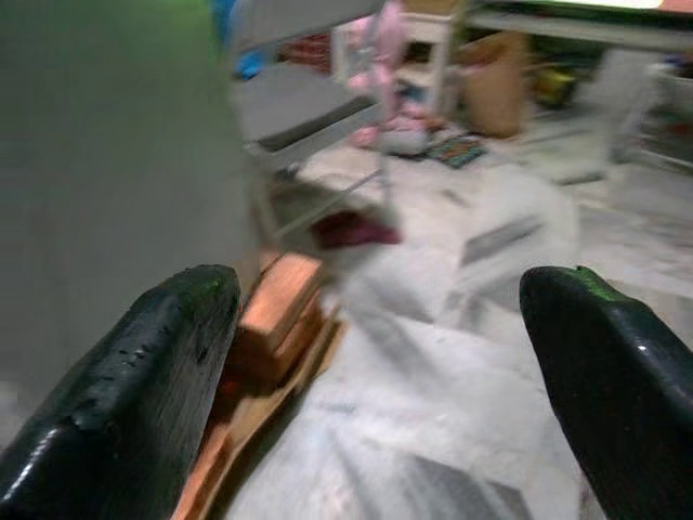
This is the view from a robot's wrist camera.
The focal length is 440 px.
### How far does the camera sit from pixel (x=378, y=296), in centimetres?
about 108.4 centimetres

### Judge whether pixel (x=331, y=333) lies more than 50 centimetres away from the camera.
yep

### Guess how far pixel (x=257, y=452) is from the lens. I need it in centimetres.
about 80.4 centimetres

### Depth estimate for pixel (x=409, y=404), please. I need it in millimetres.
about 879 millimetres

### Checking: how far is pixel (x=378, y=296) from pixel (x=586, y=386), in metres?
about 1.012 metres

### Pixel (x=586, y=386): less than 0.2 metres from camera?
yep

